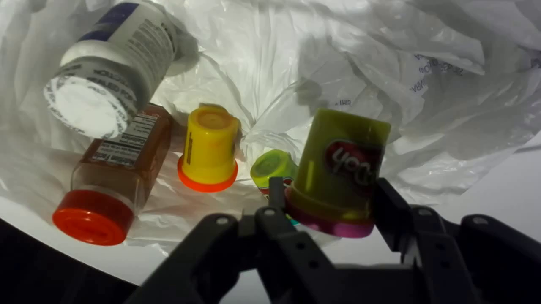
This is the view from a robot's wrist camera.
| the white bottle at (126, 46) distance from viewpoint | 16.5 cm |
| the yellow cup at (211, 148) depth | 23.3 cm |
| estimated 3D distance, the green cup at (272, 166) to the yellow cup at (211, 148) | 5.6 cm |
| the red-lidded jar at (122, 169) camera range | 20.7 cm |
| depth order the green cup at (272, 166) vs the yellow-green jar at (342, 164) - farther | the green cup |
